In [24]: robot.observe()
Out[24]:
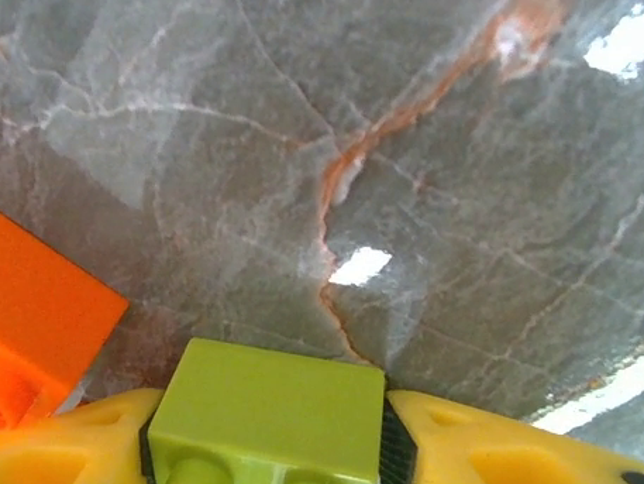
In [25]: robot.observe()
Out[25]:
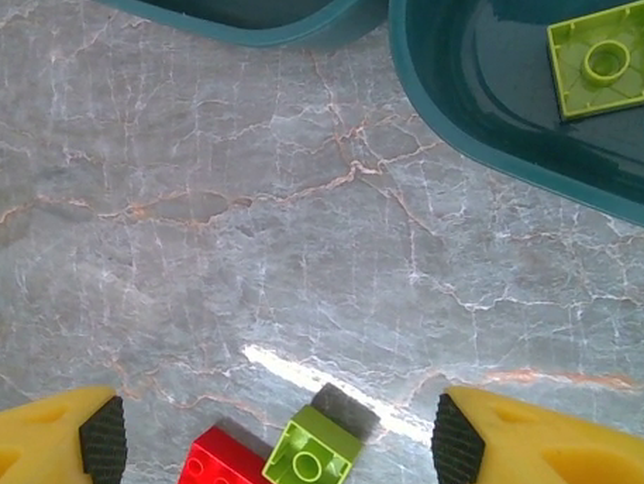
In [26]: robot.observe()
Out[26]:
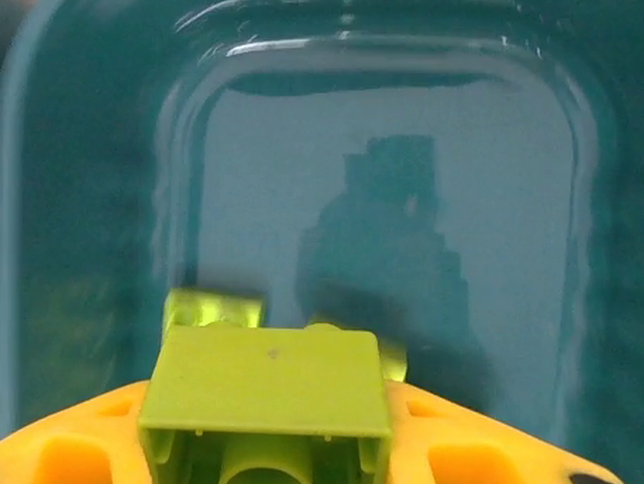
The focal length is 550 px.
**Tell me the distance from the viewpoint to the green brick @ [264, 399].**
0.077 meters

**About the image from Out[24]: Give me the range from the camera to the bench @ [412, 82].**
0.062 meters

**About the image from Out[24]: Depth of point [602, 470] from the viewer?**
0.068 meters

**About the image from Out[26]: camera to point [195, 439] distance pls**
0.083 meters

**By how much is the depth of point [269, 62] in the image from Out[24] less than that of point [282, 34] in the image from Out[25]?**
0.116 meters

